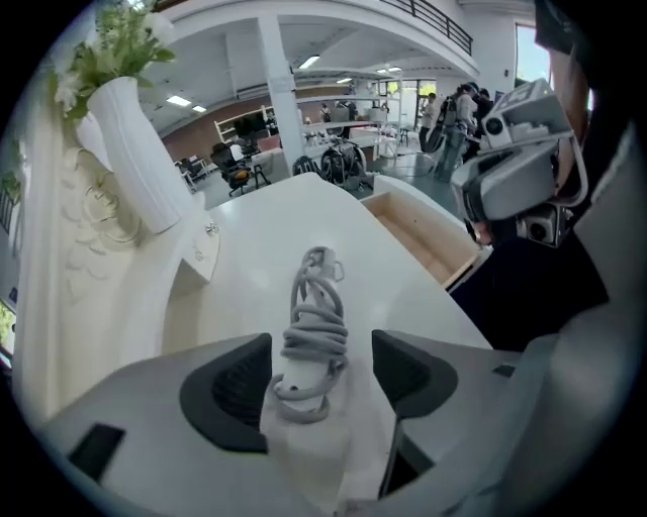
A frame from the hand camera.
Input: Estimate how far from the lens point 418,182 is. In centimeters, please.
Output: 205.3 cm
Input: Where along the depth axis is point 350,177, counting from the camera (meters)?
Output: 1.664 m
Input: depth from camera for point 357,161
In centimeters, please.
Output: 179.8 cm
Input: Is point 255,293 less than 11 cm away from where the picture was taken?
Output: no
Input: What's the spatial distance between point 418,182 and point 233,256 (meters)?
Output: 2.743 m
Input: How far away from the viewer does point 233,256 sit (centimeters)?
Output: 24.5 cm
